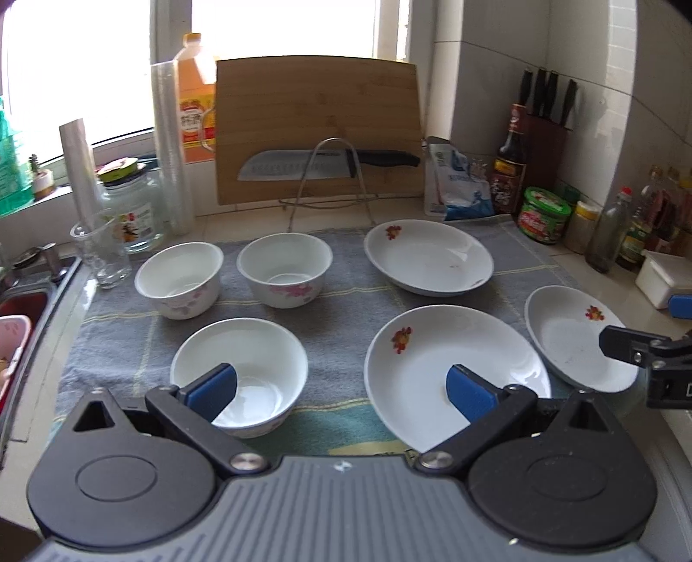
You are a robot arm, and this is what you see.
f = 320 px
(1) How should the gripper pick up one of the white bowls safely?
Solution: Grip the rim gently
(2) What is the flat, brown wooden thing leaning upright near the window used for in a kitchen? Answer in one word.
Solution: Chopping
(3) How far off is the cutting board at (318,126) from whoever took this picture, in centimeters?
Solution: 47.0
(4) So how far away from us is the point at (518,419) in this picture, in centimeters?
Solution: 7.5
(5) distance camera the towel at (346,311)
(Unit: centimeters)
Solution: 37.6
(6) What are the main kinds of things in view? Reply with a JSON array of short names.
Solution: ["bowls", "plates", "cloth", "cutting board", "knives", "bottles", "jars", "sink", "window", "gripper"]
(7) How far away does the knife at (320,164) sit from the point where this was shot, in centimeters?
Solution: 48.3
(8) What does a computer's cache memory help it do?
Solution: Get frequently used data faster
